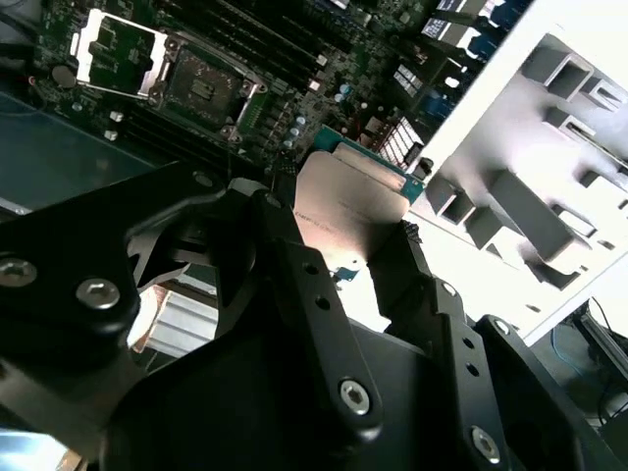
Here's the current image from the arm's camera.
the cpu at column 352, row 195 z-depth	13.9 cm.
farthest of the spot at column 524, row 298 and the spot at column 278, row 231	The spot at column 524, row 298.
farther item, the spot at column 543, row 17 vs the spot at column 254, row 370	The spot at column 543, row 17.
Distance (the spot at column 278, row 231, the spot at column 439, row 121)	19.2 cm.
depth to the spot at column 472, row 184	42.2 cm.
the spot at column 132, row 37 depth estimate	33.5 cm.
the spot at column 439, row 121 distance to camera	25.1 cm.
